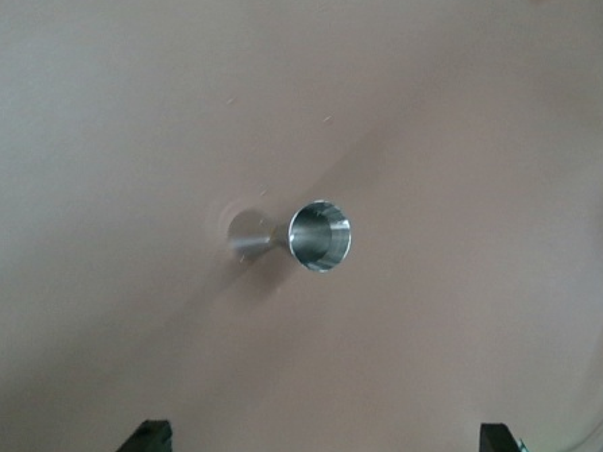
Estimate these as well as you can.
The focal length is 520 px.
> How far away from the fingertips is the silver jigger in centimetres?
about 20 centimeters
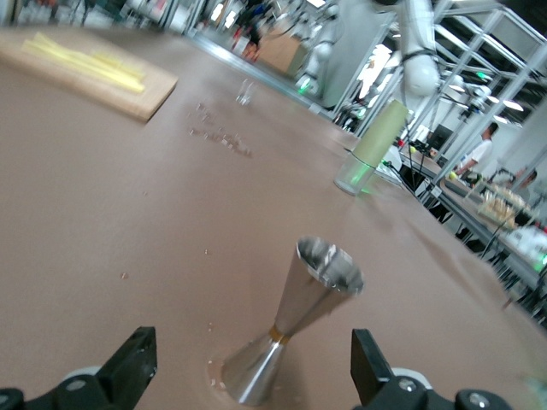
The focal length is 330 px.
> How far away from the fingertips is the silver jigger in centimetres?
about 8 centimeters
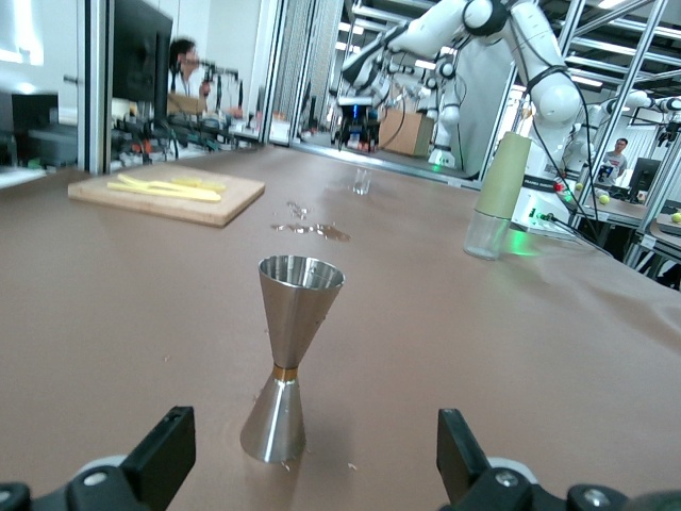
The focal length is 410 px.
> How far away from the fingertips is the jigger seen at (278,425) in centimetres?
about 9 centimeters
